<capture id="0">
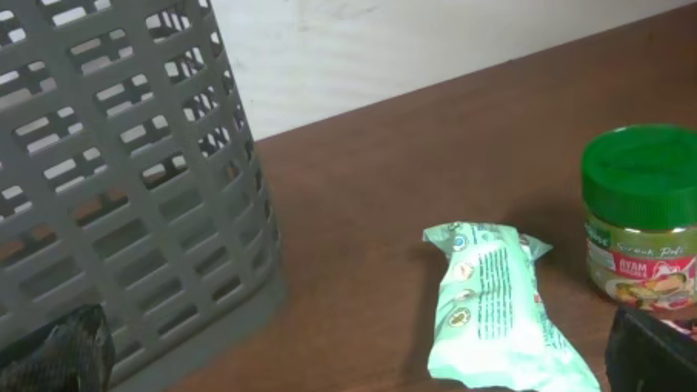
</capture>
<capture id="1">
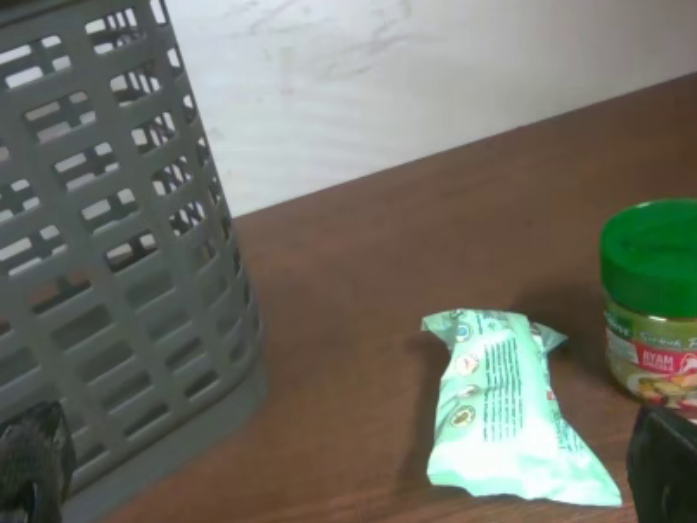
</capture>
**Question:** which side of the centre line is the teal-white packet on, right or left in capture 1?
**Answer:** Right

